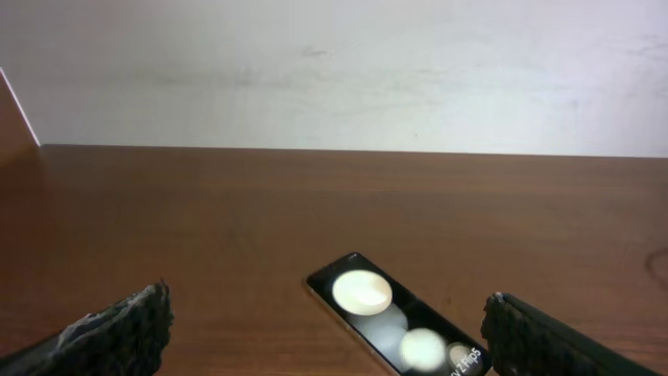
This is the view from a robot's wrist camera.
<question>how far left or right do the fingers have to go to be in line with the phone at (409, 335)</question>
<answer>0.063 m to the right.</answer>
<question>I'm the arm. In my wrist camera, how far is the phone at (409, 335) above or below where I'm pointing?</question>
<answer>0.162 m down.</answer>
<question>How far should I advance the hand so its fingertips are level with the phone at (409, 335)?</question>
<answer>About 0.128 m.</answer>
